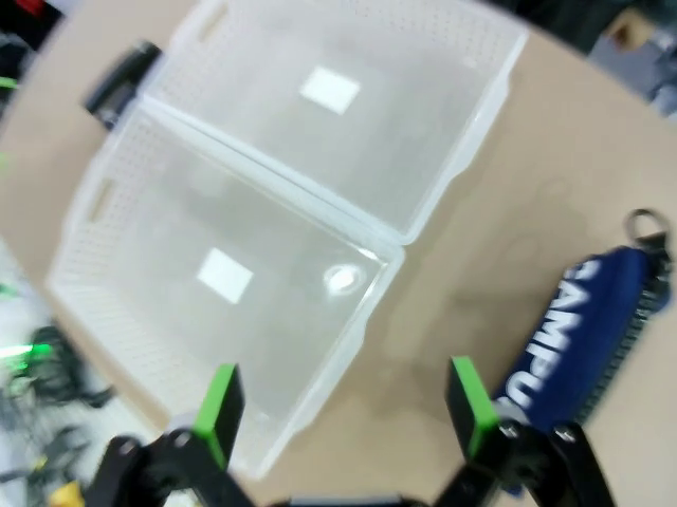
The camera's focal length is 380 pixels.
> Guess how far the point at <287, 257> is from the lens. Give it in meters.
0.341
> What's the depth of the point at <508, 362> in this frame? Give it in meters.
0.302
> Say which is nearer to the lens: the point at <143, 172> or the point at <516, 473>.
point at <516, 473>
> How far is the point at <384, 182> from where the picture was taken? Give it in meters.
0.327
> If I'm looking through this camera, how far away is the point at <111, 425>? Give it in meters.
0.515
